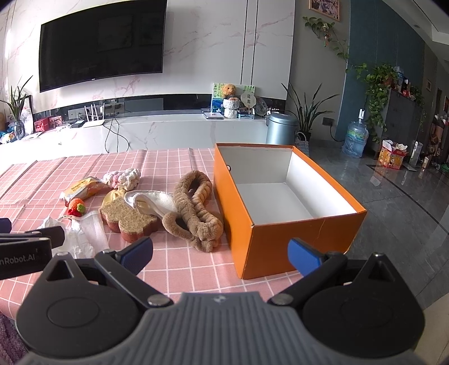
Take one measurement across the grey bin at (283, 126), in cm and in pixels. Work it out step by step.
True size ≈ 22.9 cm
Edges: (267, 128), (296, 129)
Size in pixels = √((296 - 267)² + (129 - 128)²) = 29 px
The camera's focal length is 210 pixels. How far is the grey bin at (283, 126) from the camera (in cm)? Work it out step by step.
Depth = focal length · true size / size in pixels = 210 · 22.9 / 29 = 165.8 cm
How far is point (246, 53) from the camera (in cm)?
159.1
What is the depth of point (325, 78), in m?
1.83
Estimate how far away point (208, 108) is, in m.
1.80
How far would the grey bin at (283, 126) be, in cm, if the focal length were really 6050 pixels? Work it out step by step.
Depth = focal length · true size / size in pixels = 6050 · 22.9 / 29 = 4777.4 cm
